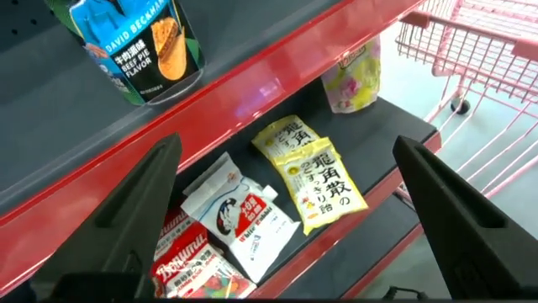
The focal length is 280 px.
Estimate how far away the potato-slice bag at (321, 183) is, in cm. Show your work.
Actual size: about 12.5 cm
Edges: (292, 196), (346, 172)
Size in the image = sqrt((346 - 292)^2 + (196 - 172)^2) = 59 px
Depth = focal length * actual size / size in the image = 280 * 12.5 / 59 = 59.3 cm
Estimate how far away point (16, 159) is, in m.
0.198
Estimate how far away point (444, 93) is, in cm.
113.0
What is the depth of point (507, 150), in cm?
106.0
